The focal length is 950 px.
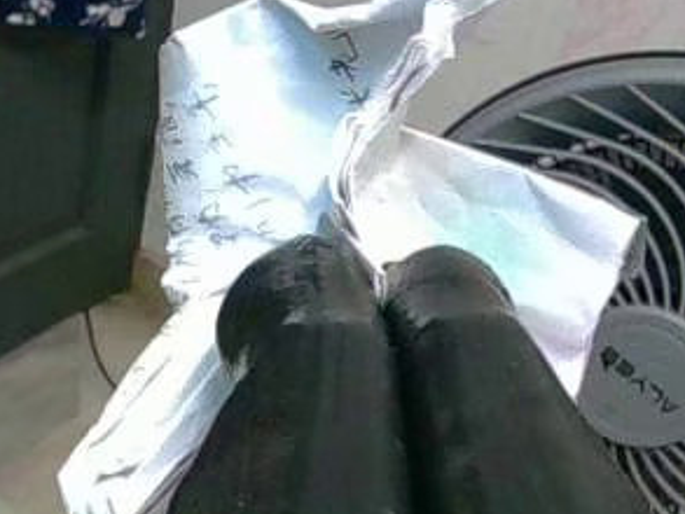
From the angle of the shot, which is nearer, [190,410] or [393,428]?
[393,428]

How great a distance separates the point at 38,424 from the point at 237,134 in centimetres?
112.0

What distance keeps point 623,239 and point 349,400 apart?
2.91 inches

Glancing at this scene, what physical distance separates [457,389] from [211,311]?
2.12 inches

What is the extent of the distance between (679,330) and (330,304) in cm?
33.3

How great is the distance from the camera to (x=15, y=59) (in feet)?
3.528

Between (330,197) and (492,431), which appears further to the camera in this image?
(330,197)

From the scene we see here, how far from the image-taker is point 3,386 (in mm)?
1206

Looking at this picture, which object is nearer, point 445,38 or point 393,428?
point 393,428

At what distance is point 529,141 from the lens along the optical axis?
0.392 m

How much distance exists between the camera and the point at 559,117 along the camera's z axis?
0.387 meters

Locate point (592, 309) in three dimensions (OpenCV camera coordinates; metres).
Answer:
(0.034, 0.007, 0.131)

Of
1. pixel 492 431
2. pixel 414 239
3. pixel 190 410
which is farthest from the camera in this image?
pixel 414 239

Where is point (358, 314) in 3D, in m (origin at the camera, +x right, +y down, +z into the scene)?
(0.001, 0.005, 0.080)

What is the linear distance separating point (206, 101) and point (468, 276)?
0.169 ft

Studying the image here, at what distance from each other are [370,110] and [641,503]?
0.069 m

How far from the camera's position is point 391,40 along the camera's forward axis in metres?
0.123

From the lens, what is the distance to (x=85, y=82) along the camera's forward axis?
3.931 ft

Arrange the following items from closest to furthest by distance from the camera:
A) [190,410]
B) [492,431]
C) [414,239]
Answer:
[492,431] < [190,410] < [414,239]

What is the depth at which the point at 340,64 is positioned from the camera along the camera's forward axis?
12.7 cm

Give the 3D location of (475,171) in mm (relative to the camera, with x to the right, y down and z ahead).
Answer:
(18, -12, 133)

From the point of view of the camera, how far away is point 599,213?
13.0 cm

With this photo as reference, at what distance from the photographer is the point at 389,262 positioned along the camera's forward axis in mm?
115
